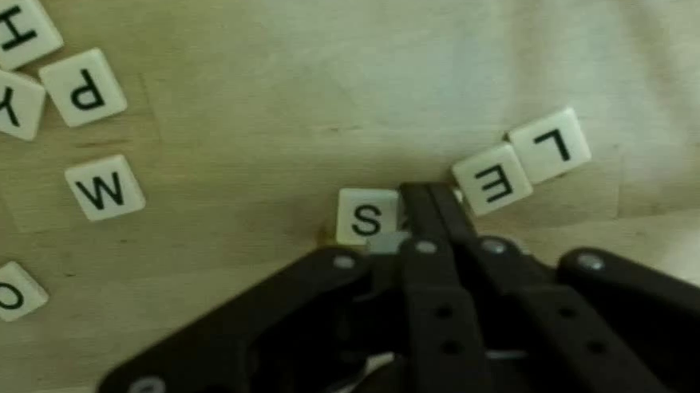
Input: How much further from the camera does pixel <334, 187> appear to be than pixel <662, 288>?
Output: roughly 0.065m
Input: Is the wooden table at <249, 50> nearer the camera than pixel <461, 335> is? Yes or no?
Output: no
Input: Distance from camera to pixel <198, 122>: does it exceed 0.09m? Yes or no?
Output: yes
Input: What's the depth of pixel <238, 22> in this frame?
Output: roughly 0.154m
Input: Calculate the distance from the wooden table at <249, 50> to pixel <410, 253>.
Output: roughly 0.074m
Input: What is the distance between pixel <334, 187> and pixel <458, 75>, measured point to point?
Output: roughly 0.050m
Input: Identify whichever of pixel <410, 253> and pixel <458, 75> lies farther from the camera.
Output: pixel <458, 75>
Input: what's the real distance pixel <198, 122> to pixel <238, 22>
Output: roughly 0.032m
